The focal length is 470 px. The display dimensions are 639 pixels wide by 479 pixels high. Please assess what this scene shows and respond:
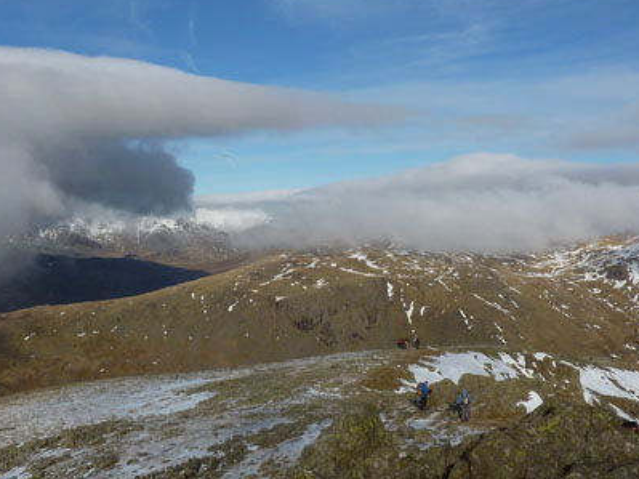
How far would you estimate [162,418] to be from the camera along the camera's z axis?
34.4 m

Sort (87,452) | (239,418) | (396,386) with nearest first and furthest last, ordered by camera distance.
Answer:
(87,452)
(239,418)
(396,386)

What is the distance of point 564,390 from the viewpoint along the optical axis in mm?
47334

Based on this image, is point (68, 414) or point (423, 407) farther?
point (68, 414)

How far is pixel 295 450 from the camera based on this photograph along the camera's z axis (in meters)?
21.5

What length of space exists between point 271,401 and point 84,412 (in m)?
17.2

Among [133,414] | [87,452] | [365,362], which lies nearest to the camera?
[87,452]

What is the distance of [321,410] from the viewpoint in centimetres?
3240

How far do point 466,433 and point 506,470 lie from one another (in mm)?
12222

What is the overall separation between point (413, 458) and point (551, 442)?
360cm

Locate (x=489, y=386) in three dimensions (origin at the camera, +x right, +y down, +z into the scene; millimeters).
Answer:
(10735, 9656, 32267)

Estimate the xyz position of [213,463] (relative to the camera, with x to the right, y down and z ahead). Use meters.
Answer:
(-4.96, 10.43, 21.28)

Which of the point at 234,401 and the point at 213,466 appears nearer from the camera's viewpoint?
the point at 213,466

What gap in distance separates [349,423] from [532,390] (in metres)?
20.0

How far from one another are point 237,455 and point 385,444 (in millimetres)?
7776

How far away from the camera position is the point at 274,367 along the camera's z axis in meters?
63.2

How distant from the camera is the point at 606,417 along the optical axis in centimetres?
1433

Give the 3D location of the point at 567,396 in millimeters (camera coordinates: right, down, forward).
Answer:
(20867, 13596, 43594)

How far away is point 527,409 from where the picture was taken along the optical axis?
1205 inches

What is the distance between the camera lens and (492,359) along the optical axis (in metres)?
66.9

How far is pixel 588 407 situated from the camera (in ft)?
48.1

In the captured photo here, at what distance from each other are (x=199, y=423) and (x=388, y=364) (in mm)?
28029

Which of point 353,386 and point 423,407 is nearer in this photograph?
point 423,407
